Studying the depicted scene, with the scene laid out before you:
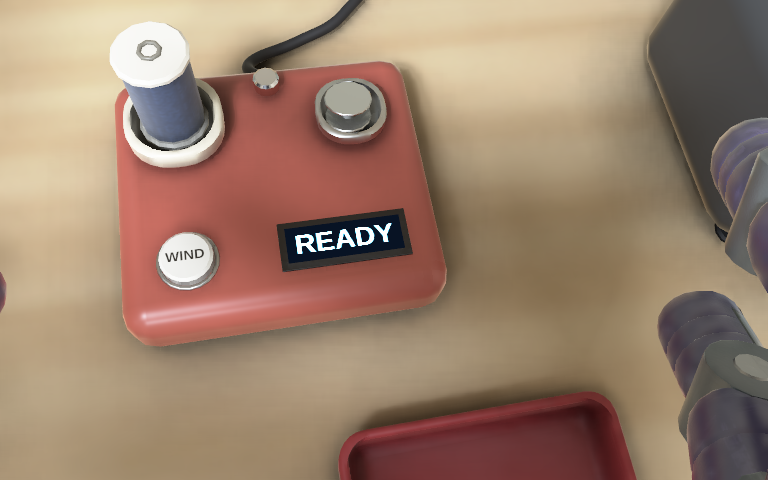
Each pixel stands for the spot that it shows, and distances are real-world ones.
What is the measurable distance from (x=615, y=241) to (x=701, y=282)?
0.154ft

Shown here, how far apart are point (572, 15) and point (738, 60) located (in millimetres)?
123

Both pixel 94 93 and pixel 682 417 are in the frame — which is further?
pixel 94 93

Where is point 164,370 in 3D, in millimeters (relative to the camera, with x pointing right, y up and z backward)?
(-98, -58, -305)

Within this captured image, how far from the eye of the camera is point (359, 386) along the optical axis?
0.309 m

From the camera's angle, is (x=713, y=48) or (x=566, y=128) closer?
(x=713, y=48)

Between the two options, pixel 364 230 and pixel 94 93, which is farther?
pixel 94 93

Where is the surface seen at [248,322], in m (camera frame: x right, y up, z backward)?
(-0.057, -0.035, -0.285)

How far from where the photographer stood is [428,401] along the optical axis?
30.9cm

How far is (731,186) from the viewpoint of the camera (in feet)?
0.433

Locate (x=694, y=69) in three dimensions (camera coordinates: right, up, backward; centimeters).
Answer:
(15.3, 8.4, -33.5)

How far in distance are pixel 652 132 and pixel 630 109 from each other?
0.058ft

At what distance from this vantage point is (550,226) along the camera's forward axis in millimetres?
348

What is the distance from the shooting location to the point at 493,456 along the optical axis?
0.978ft

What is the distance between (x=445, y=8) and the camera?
0.398 meters

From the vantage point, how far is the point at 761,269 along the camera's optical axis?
0.364 feet

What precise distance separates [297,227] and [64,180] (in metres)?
0.131

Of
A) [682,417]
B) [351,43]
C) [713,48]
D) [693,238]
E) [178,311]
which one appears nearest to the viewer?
[682,417]

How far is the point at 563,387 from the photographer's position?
31.7 cm

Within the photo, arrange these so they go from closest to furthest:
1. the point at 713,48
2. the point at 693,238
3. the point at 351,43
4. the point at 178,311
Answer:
the point at 178,311 → the point at 713,48 → the point at 693,238 → the point at 351,43

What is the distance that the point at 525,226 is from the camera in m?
0.347

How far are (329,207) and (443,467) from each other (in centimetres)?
12.3

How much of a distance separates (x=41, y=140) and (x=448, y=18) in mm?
231
